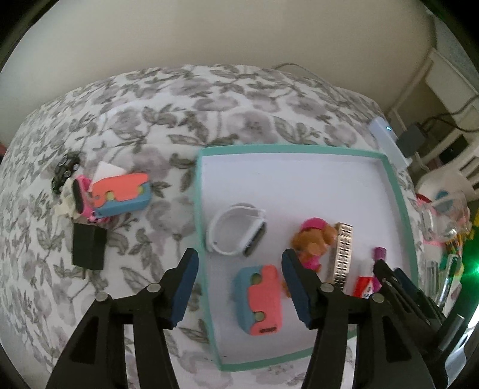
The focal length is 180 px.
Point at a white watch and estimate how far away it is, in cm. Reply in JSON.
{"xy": [250, 239], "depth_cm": 15.8}
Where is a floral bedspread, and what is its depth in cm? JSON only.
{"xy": [148, 120], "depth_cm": 24.2}
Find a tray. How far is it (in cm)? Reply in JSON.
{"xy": [298, 182], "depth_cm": 21.8}
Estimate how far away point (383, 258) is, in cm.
18.1
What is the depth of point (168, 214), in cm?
19.7
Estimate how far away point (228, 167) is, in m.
0.217
